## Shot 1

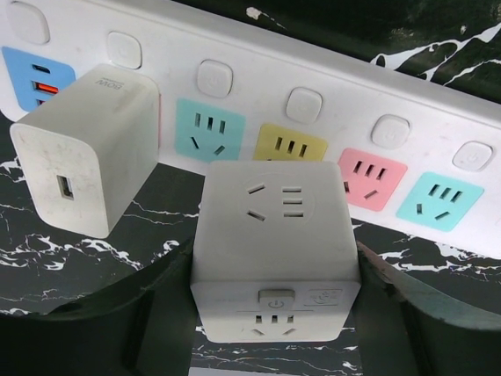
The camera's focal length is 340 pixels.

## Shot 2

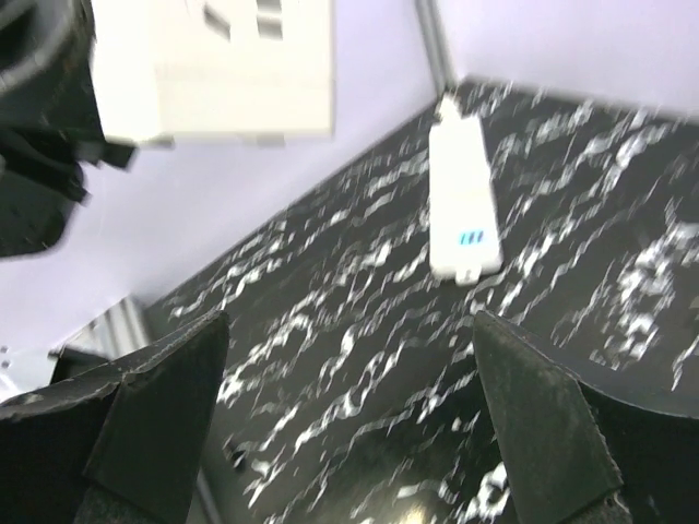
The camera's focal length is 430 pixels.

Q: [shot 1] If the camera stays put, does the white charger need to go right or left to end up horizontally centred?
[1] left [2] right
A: 2
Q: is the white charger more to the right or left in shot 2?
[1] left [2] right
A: 2
